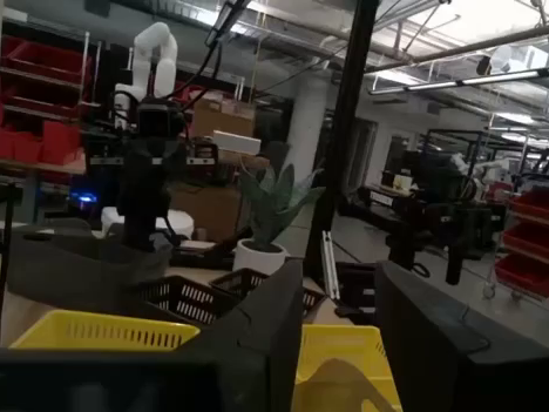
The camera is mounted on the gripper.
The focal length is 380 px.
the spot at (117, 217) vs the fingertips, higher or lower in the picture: higher
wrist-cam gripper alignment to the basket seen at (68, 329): left by 249 millimeters, down by 177 millimeters
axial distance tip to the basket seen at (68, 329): 213 millimeters
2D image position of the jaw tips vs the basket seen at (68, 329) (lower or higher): higher
